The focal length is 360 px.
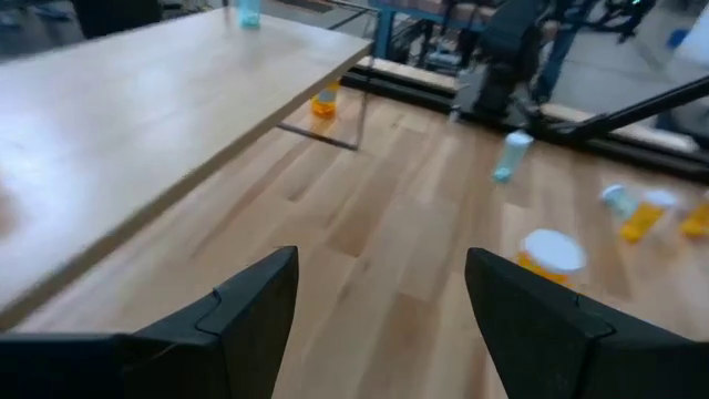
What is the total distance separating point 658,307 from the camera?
0.347 metres

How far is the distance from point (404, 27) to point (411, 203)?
179.6 centimetres

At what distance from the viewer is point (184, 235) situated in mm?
348

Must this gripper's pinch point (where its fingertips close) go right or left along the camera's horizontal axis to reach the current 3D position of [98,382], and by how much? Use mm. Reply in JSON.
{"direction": "left", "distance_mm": 35}

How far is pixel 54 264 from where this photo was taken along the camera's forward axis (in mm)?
139

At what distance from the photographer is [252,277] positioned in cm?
8.1

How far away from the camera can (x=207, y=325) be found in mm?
60

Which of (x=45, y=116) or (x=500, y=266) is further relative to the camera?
(x=45, y=116)

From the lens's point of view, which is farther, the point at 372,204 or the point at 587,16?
the point at 587,16

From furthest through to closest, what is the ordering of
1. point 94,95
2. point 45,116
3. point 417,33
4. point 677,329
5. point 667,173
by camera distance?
1. point 417,33
2. point 667,173
3. point 677,329
4. point 94,95
5. point 45,116

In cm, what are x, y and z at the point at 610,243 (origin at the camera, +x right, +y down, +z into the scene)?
(29.5, 4.7, 41.2)

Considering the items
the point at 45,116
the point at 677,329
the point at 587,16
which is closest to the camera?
the point at 45,116

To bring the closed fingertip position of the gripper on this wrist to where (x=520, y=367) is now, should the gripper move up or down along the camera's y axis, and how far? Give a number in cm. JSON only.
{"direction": "down", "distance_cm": 1.8}

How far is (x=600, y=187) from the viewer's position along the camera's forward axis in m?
0.503

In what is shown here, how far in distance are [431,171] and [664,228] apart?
0.299 metres

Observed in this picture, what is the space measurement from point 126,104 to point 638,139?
715 mm

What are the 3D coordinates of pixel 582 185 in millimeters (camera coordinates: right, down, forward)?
(317, -24, 502)

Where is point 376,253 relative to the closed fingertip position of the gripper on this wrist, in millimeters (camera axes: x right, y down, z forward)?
(9, 32, 251)

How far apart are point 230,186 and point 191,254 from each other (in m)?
0.103

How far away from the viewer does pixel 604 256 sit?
0.394m

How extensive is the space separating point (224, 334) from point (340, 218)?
0.335 metres

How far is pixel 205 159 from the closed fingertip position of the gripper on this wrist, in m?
0.140

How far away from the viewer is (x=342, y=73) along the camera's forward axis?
0.349 m

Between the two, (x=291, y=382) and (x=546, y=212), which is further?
(x=546, y=212)

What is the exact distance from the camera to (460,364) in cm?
28.3

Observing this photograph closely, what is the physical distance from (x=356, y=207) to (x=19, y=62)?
309 millimetres

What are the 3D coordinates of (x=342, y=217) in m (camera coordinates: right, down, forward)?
(-0.016, 0.017, 0.394)
